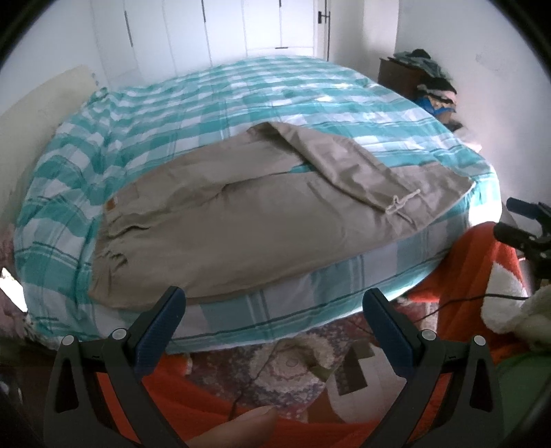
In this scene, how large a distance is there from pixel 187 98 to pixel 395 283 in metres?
1.103

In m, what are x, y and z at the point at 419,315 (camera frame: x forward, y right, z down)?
(0.634, 0.574, 0.341)

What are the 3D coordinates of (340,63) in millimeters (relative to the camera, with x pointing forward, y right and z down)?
(2140, 928, -2239)

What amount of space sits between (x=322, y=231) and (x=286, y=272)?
9.4 cm

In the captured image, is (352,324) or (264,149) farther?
(352,324)

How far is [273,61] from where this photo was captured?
46.29 inches

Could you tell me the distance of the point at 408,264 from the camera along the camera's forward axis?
1.117 ft

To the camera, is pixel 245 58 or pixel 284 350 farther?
pixel 245 58

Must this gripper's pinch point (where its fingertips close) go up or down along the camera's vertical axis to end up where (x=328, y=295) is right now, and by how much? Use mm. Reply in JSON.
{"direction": "down", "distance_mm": 72}

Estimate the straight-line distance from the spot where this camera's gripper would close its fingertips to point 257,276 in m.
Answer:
0.171

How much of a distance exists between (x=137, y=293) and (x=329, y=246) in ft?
1.028

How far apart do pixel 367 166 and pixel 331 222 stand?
0.197 m

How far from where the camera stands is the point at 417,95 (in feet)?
4.292

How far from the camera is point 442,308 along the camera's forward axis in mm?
292

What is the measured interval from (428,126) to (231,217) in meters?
0.787

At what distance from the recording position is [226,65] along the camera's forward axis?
1.185m

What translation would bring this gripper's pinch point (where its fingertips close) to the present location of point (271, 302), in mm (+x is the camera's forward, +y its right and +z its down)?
(176, -2, 77)

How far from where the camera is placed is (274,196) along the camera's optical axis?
0.412 meters

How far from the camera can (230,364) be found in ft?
1.971

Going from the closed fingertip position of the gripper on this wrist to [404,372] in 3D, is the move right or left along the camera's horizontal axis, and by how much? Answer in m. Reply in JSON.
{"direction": "right", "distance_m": 0.050}

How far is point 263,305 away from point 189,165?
1.254ft

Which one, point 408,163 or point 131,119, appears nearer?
point 408,163

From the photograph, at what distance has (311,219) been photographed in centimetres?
36.2

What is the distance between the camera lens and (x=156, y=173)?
48.7 cm

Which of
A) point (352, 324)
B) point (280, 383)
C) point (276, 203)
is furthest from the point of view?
point (352, 324)

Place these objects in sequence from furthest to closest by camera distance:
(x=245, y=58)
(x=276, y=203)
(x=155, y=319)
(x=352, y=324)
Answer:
(x=245, y=58) > (x=352, y=324) > (x=276, y=203) > (x=155, y=319)

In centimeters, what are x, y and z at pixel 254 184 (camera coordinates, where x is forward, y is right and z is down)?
(43.6, -3.8, -9.0)
